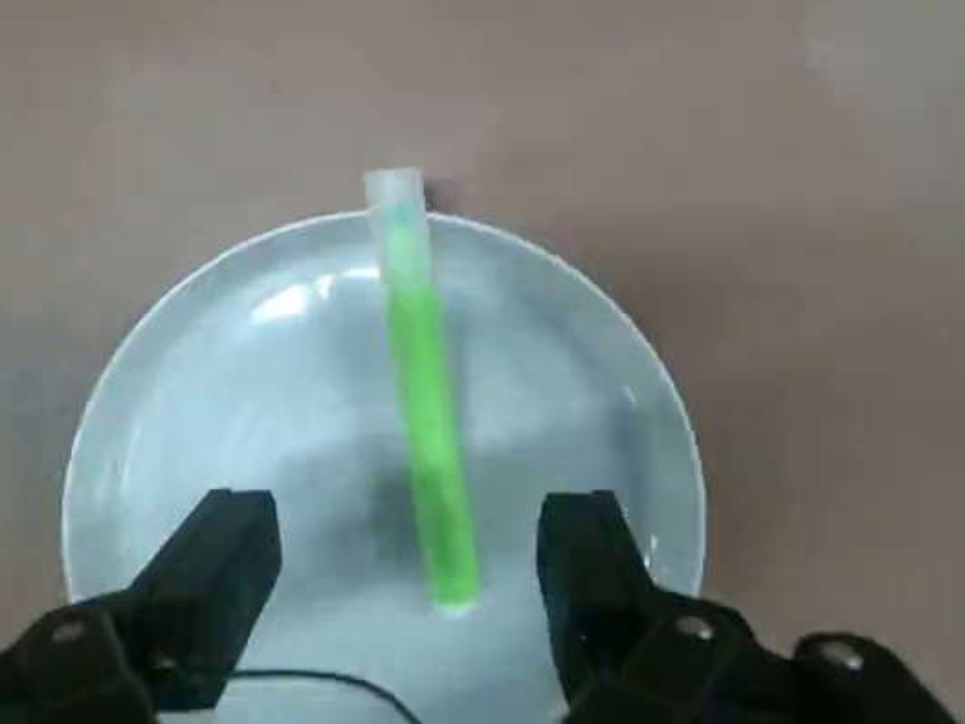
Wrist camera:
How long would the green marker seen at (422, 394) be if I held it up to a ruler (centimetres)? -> 13.6 centimetres.
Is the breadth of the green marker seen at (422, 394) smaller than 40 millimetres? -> Yep.
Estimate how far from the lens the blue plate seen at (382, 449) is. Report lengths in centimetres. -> 21.8 centimetres.
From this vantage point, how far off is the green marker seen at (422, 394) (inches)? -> 8.2 inches.
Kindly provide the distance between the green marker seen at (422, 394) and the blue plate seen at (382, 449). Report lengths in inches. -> 0.9 inches.
